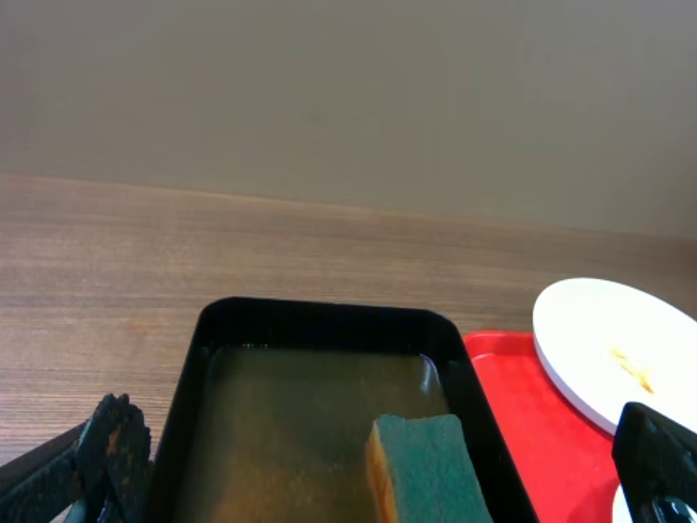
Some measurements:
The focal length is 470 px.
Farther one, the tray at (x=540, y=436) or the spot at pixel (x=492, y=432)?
Of the tray at (x=540, y=436) and the spot at pixel (x=492, y=432), the more remote from the camera is the tray at (x=540, y=436).
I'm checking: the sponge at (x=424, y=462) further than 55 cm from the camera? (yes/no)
no
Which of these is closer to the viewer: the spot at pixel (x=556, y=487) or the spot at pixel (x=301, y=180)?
Comparing the spot at pixel (x=556, y=487) with the spot at pixel (x=301, y=180), the nearer to the camera is the spot at pixel (x=556, y=487).
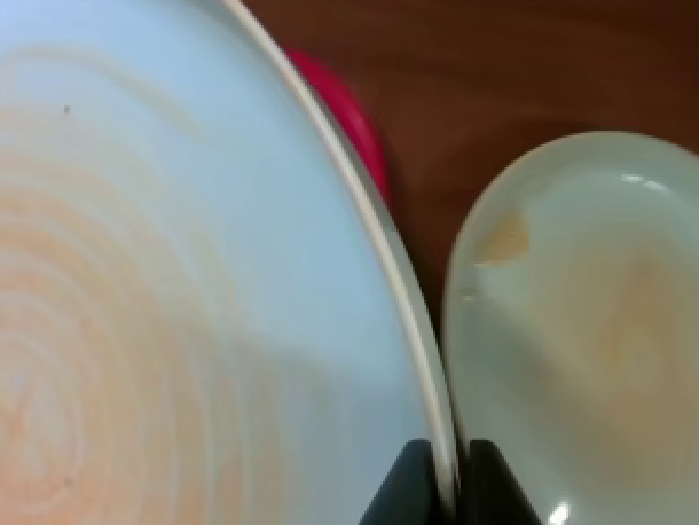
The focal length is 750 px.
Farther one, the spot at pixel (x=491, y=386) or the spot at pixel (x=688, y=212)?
Of the spot at pixel (x=491, y=386) and the spot at pixel (x=688, y=212), the more remote from the camera is the spot at pixel (x=688, y=212).
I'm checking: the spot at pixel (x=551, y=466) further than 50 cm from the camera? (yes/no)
no
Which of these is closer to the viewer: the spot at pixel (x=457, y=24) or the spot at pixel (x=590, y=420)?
Comparing the spot at pixel (x=457, y=24) with the spot at pixel (x=590, y=420), the nearer to the camera is the spot at pixel (x=590, y=420).
